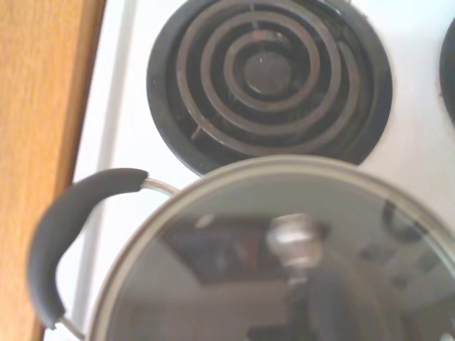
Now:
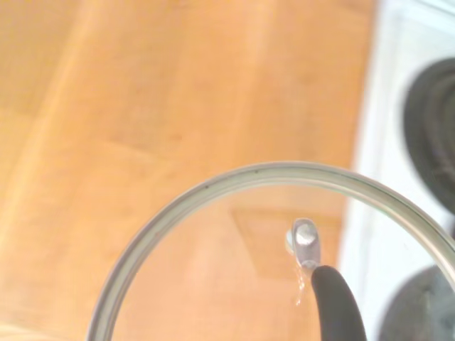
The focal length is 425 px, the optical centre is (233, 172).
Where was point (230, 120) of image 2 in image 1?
out of view
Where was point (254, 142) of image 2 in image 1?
out of view
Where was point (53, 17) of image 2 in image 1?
out of view
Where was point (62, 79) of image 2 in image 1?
out of view
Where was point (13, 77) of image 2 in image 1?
out of view
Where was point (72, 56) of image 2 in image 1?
out of view
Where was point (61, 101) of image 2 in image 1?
out of view
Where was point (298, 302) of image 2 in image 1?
out of view
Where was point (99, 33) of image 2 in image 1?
out of view
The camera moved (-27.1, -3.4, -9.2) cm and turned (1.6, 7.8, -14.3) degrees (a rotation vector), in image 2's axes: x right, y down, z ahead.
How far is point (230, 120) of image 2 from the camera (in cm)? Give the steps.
In image 1: out of view, so can't triangulate
Depth: about 35.3 cm
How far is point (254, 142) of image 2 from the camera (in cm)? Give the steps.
In image 1: out of view, so can't triangulate
Depth: about 35.2 cm
